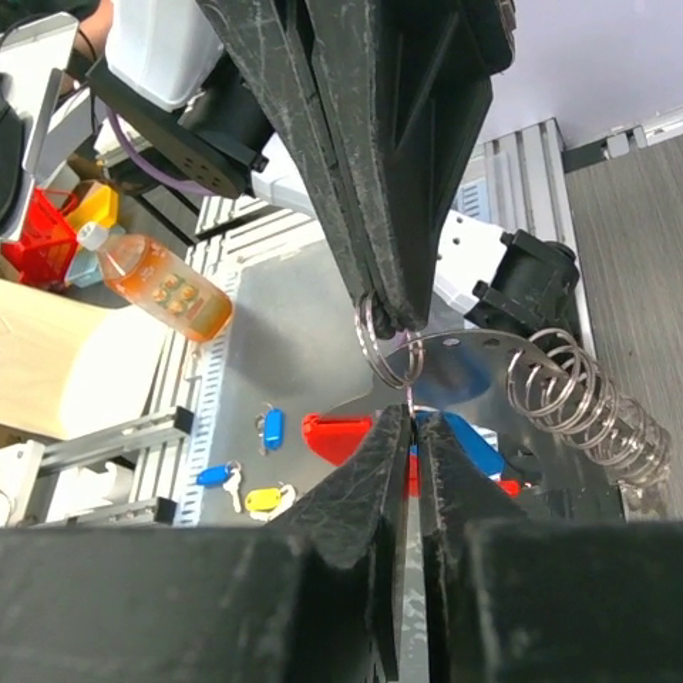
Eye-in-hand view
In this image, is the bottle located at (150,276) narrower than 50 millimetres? no
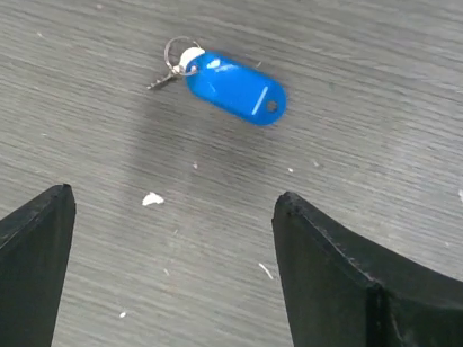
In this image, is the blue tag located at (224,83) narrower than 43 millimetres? yes
